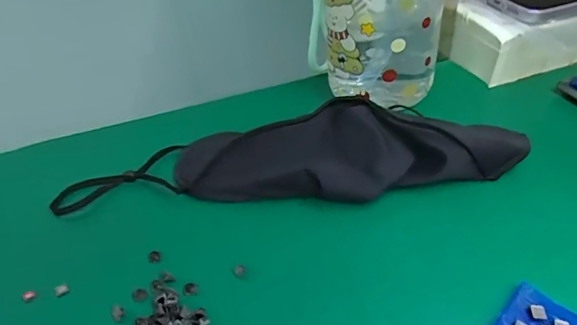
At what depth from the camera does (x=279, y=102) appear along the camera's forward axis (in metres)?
0.397

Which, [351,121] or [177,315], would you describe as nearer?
[177,315]

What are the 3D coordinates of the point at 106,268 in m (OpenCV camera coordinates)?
(-0.141, 0.082, 0.342)

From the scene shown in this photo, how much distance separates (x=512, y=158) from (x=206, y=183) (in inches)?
7.36

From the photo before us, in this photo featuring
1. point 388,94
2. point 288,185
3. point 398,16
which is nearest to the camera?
point 288,185

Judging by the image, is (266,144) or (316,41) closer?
(266,144)

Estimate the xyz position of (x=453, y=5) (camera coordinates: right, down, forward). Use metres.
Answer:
(0.132, -0.125, 0.352)

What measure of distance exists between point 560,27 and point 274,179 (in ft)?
0.849

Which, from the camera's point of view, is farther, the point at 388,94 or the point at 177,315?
the point at 388,94

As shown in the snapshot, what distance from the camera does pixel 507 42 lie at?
0.326 m

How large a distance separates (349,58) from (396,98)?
2.56 inches

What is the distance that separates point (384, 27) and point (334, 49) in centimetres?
3.9

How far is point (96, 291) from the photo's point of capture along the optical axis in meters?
0.343

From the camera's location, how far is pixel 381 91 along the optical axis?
0.356 meters

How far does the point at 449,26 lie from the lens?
366 mm

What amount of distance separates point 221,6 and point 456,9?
634mm

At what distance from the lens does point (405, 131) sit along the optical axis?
272mm

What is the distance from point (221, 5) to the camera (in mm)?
892

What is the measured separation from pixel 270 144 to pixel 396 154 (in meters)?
0.078

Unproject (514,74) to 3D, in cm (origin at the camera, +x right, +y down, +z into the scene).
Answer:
(18.2, -7.1, 35.6)

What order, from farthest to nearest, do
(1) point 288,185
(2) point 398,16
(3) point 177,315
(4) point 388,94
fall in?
(4) point 388,94, (2) point 398,16, (1) point 288,185, (3) point 177,315

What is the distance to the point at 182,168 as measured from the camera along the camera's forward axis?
29.7 cm

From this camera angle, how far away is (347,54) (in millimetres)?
306
